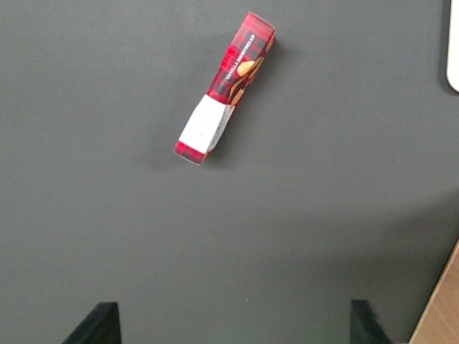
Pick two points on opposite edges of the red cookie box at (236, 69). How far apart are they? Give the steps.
Real size ≈ 21.0 cm
Edges: (187, 159), (264, 20)
Size in the image = √((264 - 187)² + (159 - 20)²) = 159 px
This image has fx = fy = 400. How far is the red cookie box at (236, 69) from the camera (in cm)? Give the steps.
Distance = focal length × real size / size in the image = 400 × 21.0 / 159 = 52.8 cm
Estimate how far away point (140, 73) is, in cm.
61.8
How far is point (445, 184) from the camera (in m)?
0.65
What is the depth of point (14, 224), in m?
0.67
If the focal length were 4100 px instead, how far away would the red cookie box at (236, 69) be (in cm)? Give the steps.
Distance = focal length × real size / size in the image = 4100 × 21.0 / 159 = 541.5 cm
